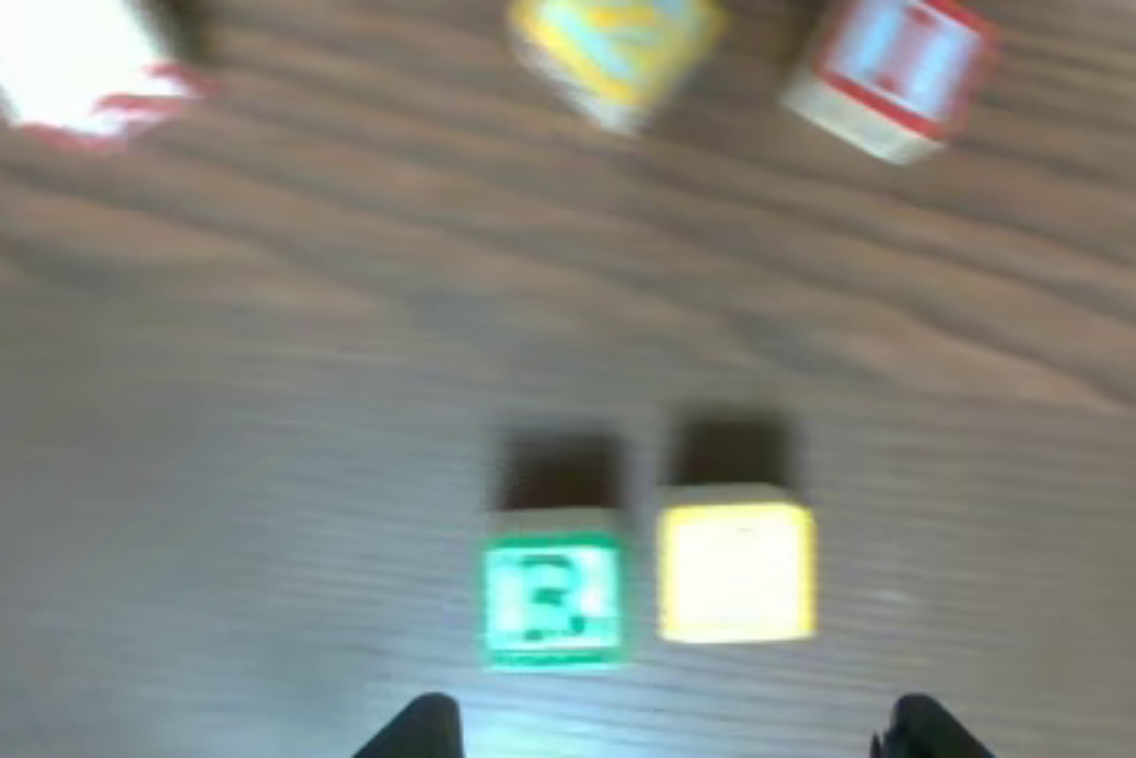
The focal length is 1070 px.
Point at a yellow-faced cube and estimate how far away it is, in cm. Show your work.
Location: (737, 529)
Edge pixels: (737, 487), (737, 641)
Apparent size = 641 - 487 = 154 px
Real size: about 3.4 cm
Distance from the camera = focal length * real size / apparent size = 1070 * 3.4 / 154 = 23.6 cm
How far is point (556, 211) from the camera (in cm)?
25.6
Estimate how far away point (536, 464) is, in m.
0.259
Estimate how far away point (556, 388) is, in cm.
25.8
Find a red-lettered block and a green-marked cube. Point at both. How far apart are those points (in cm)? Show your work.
Red-lettered block: at (904, 50), depth: about 23.1 cm
Green-marked cube: at (556, 549), depth: about 23.0 cm
Gap in the image plane: about 13.2 cm
Depth gap = 23.1 - 23.0 = 0.1 cm
Distance = sqrt(gap in the image plane^2 + depth gap^2) = sqrt(13.2^2 + 0.1^2) = 13.2 cm
